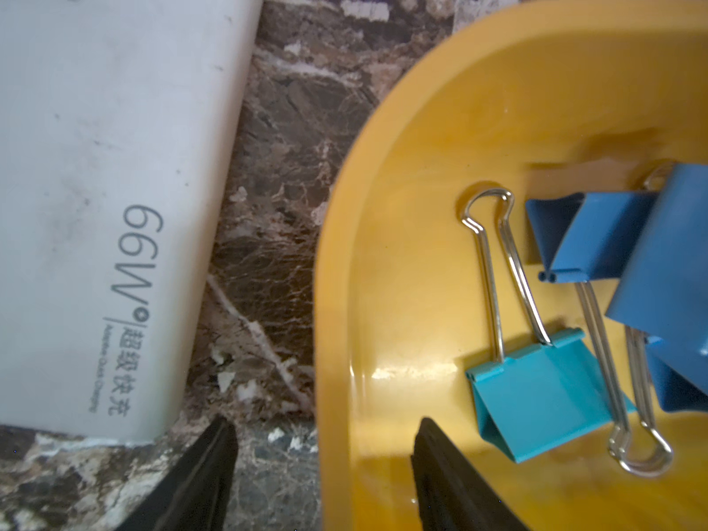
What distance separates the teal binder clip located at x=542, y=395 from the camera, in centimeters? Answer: 12.5 centimeters
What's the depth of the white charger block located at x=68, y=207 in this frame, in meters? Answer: 0.071 meters
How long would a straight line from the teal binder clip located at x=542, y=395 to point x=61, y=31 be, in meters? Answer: 0.188 meters
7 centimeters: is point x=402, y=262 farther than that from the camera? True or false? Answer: true
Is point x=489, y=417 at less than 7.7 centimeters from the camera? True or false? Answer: false
